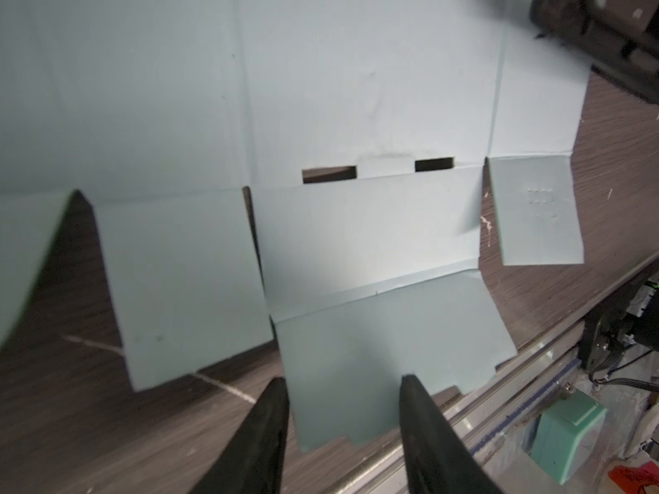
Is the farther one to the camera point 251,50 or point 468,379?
point 468,379

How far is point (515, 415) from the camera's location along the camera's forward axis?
239 mm

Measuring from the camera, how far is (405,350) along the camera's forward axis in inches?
4.39

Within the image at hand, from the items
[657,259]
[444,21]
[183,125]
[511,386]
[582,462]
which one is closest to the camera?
[183,125]

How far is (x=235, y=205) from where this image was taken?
3.36 inches

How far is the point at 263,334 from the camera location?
100 millimetres

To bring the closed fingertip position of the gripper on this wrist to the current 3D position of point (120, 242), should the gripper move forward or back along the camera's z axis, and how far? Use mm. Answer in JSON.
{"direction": "back", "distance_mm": 21}

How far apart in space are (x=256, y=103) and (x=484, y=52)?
0.300 ft

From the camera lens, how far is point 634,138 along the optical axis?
0.671 feet

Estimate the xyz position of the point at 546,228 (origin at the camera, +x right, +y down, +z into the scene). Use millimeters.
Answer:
(99, -8, 122)

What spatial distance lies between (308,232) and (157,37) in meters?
0.063

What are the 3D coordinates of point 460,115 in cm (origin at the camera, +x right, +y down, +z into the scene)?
(5.3, -5.0, 10.9)

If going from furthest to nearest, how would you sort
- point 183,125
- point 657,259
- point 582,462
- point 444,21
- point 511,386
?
point 657,259 > point 582,462 > point 511,386 > point 444,21 > point 183,125

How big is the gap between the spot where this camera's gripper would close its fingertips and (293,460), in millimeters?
61

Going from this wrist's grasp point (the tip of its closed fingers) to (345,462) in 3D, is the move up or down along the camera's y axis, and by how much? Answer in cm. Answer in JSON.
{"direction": "down", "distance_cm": 6.0}

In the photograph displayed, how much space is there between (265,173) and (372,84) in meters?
0.046

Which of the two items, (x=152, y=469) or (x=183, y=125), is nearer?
(x=183, y=125)

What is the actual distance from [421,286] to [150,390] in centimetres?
10.8

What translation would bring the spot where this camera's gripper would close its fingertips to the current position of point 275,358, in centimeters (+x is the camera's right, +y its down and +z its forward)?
(-2.5, -0.6, 1.4)

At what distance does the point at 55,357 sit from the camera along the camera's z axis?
0.257ft

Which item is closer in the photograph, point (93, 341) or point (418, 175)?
point (93, 341)

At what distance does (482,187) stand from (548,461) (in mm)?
289

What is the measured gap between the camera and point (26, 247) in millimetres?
68

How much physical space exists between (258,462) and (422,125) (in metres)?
0.111

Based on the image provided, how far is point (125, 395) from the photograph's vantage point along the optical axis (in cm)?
9.0

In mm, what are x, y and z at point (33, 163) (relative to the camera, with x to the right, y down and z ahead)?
(-67, -18, 64)

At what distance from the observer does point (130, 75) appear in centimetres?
6.7
